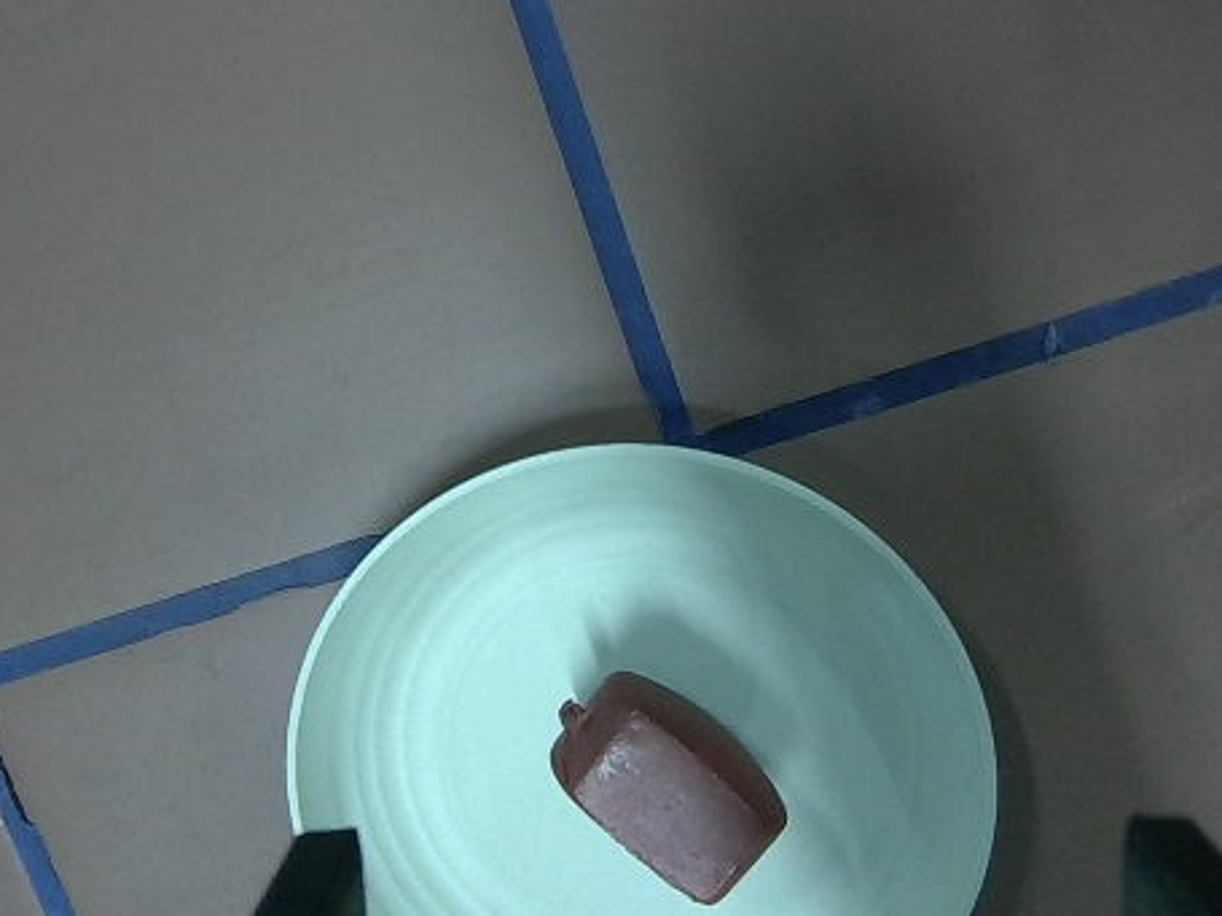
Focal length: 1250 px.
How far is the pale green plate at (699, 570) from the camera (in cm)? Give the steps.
Actual size ≈ 19.6 cm
Edges: (288, 749), (992, 749)
Apparent size = 992 - 288 = 704 px
Distance from the camera = focal length · actual size / apparent size = 1250 · 19.6 / 704 = 34.8 cm
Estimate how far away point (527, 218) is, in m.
0.351
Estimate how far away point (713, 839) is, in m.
0.326
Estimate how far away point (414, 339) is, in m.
0.359
